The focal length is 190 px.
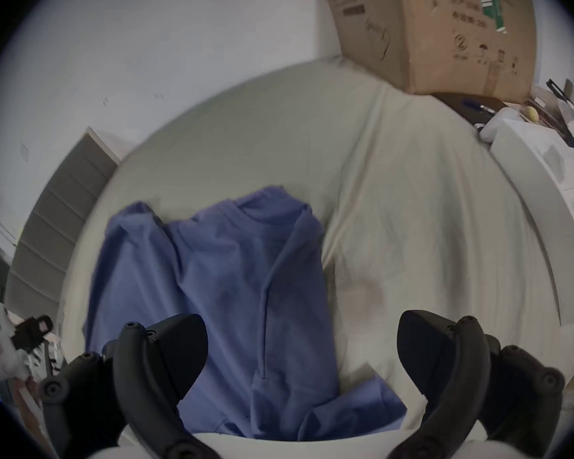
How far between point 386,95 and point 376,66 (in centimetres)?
20.3

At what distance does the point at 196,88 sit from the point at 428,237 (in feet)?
3.616

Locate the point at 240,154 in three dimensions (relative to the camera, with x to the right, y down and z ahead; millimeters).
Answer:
(-84, -133, 321)

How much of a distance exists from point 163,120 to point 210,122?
2.169ft

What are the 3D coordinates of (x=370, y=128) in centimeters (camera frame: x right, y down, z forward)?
(12.8, -15.7, 25.2)

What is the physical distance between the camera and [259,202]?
215 mm

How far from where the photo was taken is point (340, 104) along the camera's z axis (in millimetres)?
323

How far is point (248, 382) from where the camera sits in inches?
5.02

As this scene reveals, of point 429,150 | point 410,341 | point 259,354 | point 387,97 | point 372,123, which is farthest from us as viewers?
point 387,97

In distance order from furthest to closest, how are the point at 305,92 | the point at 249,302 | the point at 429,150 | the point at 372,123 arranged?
1. the point at 305,92
2. the point at 372,123
3. the point at 429,150
4. the point at 249,302

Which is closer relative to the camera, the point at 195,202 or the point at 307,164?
the point at 307,164

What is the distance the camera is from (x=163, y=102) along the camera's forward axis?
2.473 ft

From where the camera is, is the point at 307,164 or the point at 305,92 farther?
the point at 305,92

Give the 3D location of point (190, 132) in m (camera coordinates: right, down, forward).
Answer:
(-0.311, -0.304, 0.517)

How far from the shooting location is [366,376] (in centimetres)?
11.1

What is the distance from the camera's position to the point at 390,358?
11.2 centimetres

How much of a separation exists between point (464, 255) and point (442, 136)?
0.643 ft

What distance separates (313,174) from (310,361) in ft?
0.670

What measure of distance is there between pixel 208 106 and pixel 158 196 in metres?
0.517

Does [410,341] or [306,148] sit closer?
[410,341]

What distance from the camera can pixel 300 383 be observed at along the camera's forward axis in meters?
0.117

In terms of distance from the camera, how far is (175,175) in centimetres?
37.8

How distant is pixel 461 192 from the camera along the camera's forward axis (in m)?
0.155
